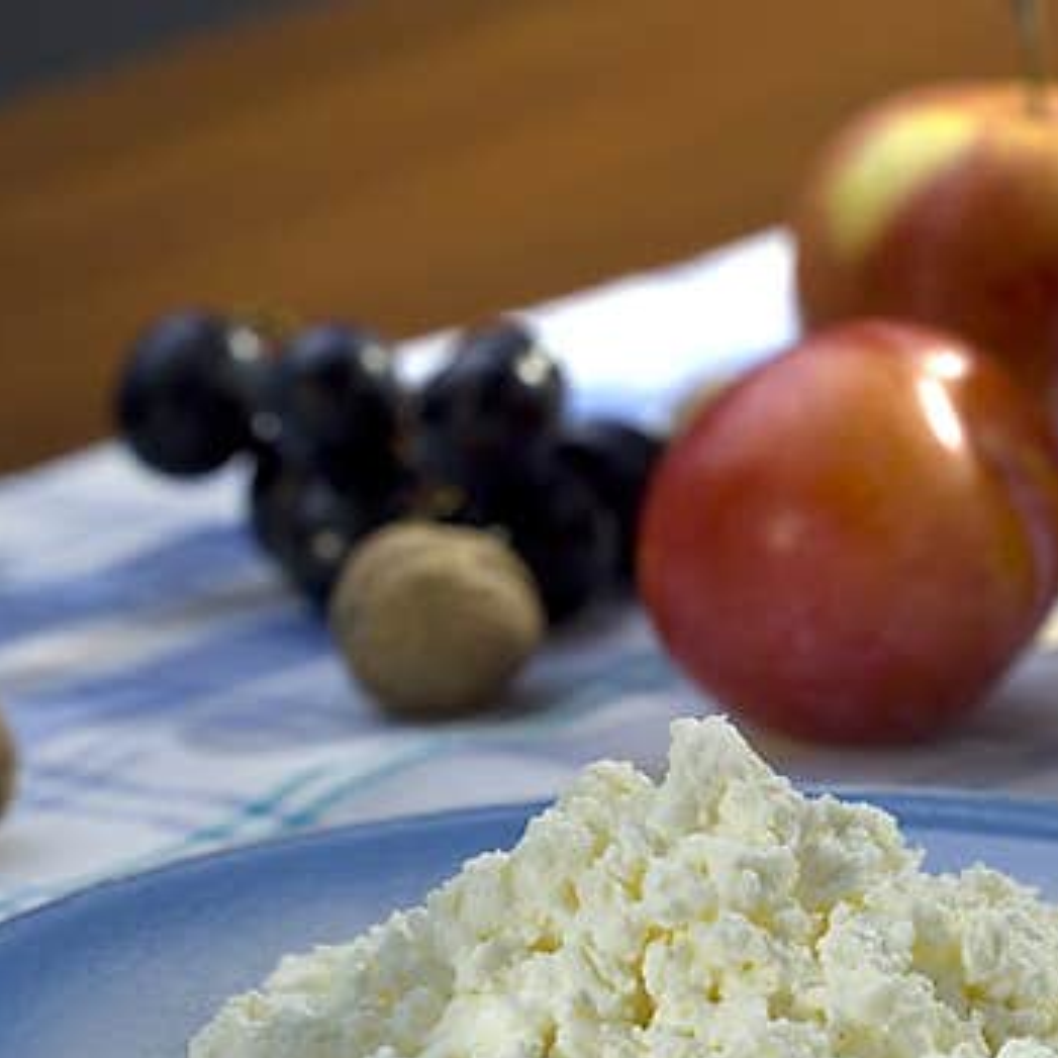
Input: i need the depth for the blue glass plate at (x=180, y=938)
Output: 30.2 inches
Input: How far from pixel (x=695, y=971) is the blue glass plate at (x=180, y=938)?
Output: 3.6 inches
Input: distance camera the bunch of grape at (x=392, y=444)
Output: 39.4 inches
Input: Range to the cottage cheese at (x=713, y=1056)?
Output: 27.3 inches
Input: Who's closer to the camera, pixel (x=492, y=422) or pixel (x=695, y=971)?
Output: pixel (x=695, y=971)
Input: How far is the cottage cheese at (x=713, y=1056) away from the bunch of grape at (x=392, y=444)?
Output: 13.1 inches
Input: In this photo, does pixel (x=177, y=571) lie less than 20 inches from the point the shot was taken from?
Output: no
